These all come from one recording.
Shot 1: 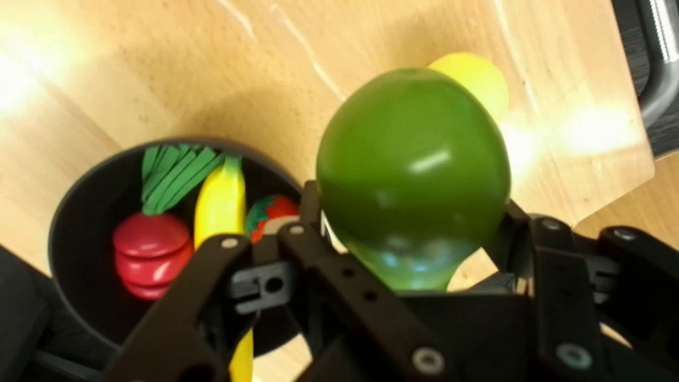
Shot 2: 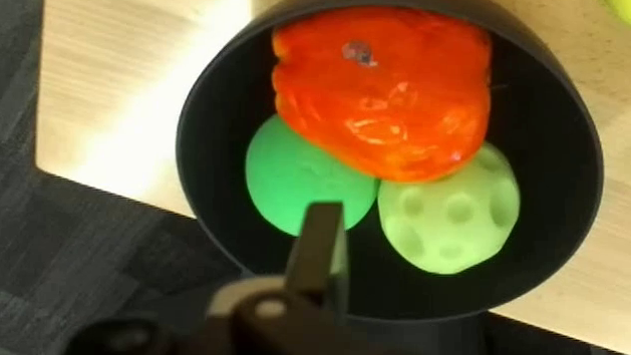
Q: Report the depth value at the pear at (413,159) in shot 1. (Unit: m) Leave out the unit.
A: 0.129
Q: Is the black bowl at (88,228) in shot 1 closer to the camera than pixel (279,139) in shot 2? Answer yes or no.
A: yes
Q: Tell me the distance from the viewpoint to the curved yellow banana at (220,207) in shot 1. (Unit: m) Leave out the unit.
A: 0.252
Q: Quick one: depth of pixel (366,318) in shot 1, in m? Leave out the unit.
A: 0.078
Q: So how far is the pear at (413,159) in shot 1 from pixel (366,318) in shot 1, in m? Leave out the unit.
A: 0.066
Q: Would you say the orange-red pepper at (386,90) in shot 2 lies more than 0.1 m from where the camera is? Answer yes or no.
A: yes
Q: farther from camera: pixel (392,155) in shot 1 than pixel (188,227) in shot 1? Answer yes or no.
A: no
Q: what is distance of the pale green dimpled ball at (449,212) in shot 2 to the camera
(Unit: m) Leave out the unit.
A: 0.294
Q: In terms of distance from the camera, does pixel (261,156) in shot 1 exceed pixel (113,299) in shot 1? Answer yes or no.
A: no
